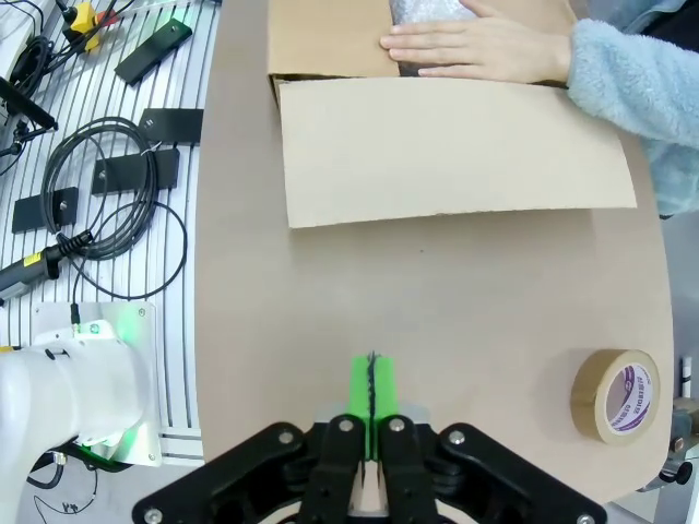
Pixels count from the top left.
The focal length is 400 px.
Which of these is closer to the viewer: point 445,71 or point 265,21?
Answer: Point 445,71
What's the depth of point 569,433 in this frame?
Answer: Roughly 37.4 cm
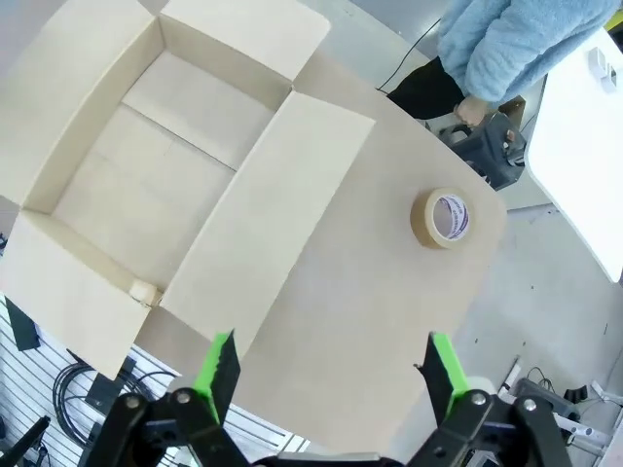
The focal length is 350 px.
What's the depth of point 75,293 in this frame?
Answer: Roughly 37.2 cm
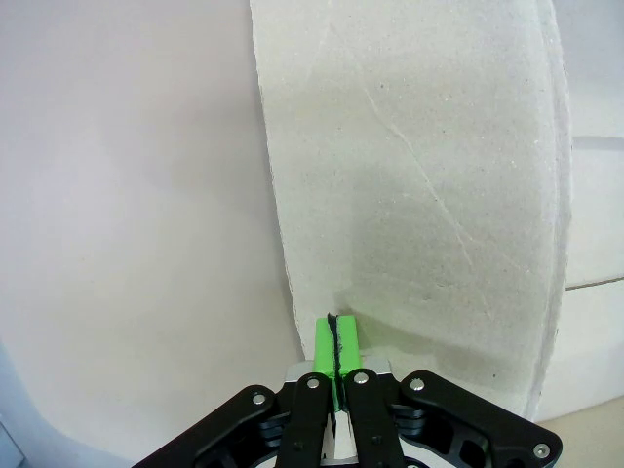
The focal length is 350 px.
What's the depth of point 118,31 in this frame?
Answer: Roughly 17.4 cm
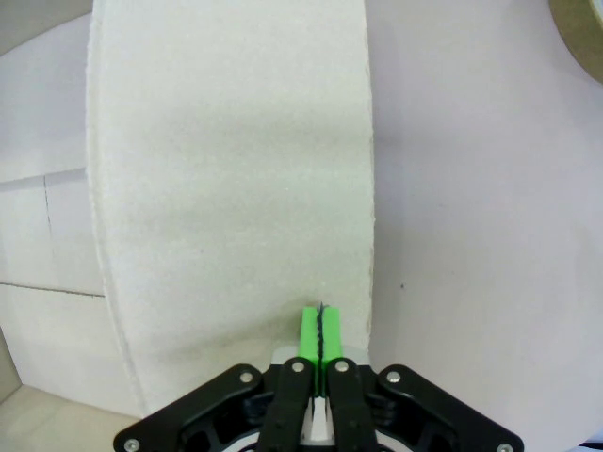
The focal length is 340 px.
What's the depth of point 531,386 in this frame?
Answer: Roughly 23.2 cm
